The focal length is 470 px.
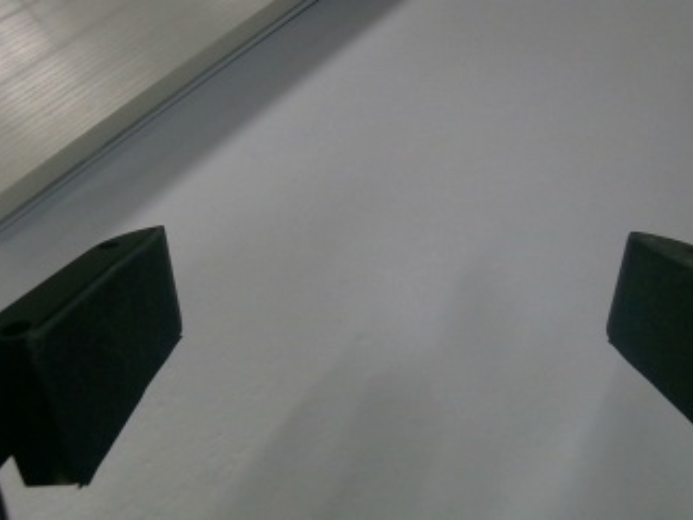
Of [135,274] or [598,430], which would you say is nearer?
[135,274]

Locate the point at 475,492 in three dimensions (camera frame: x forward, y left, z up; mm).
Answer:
(125, -35, -63)

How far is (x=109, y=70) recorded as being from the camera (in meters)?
0.219

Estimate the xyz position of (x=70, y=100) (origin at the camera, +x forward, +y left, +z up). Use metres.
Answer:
(0.210, 0.121, 0.070)

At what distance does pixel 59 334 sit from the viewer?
0.211 feet

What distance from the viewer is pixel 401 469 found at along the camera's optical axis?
13.0cm

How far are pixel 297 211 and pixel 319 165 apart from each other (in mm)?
25

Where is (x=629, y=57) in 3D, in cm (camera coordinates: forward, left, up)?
(21.4, -13.2, 9.5)

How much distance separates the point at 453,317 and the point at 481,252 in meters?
0.028

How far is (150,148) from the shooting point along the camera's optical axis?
210 mm

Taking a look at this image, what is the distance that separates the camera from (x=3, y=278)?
18.0 centimetres

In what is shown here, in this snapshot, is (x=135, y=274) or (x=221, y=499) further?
(x=221, y=499)

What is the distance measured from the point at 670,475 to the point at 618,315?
0.067 m

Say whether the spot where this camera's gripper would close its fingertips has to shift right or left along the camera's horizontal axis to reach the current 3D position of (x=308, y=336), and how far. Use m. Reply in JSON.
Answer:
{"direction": "left", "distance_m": 0.026}

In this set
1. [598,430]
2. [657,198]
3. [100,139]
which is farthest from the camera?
[100,139]

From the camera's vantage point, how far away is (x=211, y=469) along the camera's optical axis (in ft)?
0.443

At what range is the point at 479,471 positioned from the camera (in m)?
0.127

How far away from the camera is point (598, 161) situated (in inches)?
7.19

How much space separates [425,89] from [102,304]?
0.180 m

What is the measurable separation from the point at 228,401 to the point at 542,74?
193 millimetres

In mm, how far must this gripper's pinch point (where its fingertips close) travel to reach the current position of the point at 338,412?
54

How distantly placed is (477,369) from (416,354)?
19 mm

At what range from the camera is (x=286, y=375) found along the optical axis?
0.484 ft

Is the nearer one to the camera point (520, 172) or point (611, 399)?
point (611, 399)

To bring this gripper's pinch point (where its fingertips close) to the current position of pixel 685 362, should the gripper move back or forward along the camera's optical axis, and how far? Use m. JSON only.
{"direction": "back", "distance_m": 0.038}

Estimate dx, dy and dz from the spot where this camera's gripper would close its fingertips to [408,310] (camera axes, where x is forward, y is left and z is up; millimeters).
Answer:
(44, -7, -15)

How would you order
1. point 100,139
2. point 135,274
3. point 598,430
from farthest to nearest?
point 100,139 > point 598,430 > point 135,274
